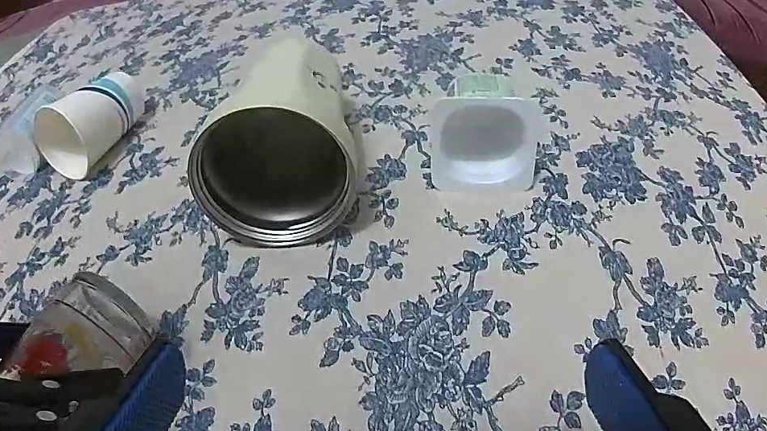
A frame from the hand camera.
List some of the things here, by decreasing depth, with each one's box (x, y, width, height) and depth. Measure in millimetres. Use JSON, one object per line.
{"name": "white paper cup", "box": [33, 72, 112, 108], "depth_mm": 337}
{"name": "white paper cup", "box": [188, 38, 171, 208], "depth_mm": 293}
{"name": "white plastic container", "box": [429, 74, 114, 119], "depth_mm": 285}

